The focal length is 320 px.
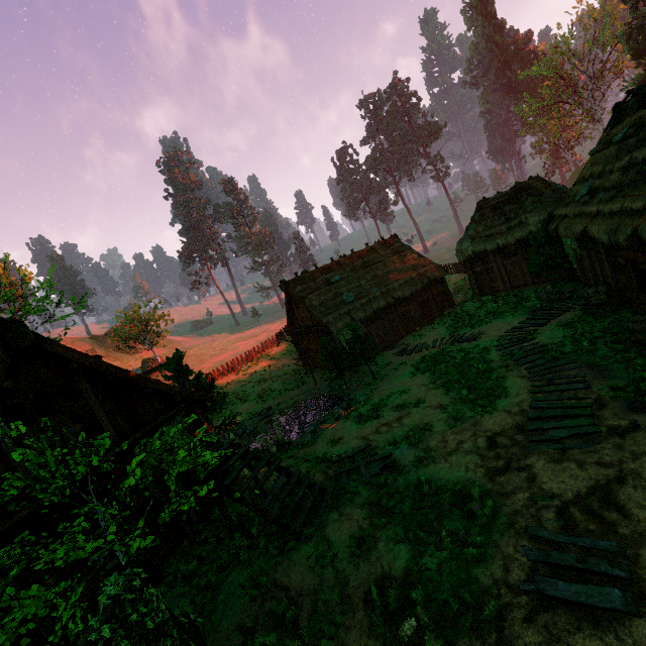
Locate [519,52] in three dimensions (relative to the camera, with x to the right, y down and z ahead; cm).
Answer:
(3664, -5039, 6028)

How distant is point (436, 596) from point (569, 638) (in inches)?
71.2

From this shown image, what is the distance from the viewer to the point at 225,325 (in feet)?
251

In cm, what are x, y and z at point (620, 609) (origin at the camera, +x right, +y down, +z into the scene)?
(411, 396, 447)

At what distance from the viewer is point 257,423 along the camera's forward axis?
2108cm

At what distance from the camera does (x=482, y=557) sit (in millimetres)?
5727

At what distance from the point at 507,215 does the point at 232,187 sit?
6629cm

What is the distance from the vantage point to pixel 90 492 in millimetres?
6523

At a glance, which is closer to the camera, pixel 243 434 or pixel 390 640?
pixel 390 640

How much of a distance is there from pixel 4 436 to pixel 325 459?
28.5ft

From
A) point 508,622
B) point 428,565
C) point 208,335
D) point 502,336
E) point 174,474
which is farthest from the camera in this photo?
point 208,335

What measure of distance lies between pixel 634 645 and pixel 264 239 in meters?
77.9

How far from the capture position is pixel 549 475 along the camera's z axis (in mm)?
6918

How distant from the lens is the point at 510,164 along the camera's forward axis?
7431cm

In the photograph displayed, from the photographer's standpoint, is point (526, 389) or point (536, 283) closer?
point (526, 389)

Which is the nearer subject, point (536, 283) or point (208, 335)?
point (536, 283)

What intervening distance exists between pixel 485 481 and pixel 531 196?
64.0ft

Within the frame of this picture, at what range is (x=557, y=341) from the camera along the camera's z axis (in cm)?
1273

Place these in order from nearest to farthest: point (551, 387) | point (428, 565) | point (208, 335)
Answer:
point (428, 565) → point (551, 387) → point (208, 335)

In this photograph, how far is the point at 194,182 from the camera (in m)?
76.8

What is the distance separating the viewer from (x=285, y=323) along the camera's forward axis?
2250 inches

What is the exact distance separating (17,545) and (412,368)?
16.2 m

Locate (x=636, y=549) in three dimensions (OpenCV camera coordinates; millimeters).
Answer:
(4927, 3563, 5078)
